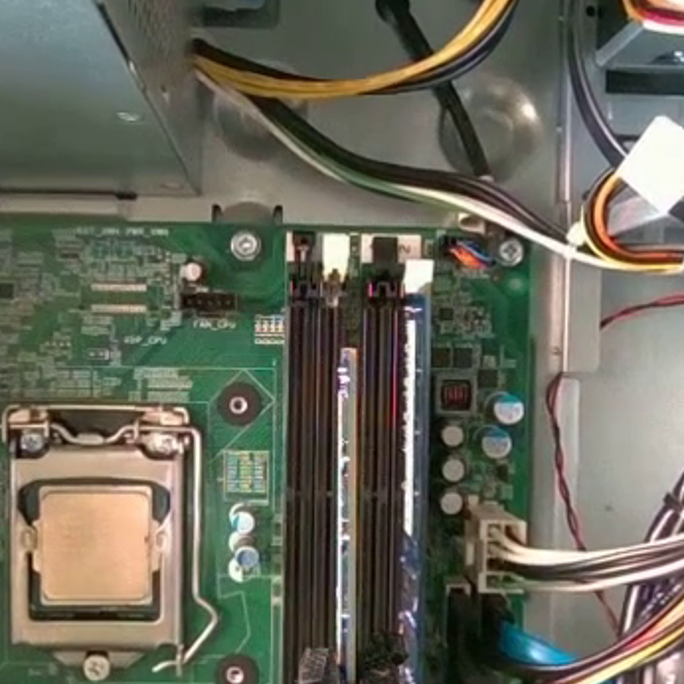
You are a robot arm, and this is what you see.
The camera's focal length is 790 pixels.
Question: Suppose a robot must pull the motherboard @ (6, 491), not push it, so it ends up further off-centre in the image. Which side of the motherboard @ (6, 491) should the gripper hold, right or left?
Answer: left

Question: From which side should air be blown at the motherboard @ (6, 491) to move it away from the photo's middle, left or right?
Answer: right

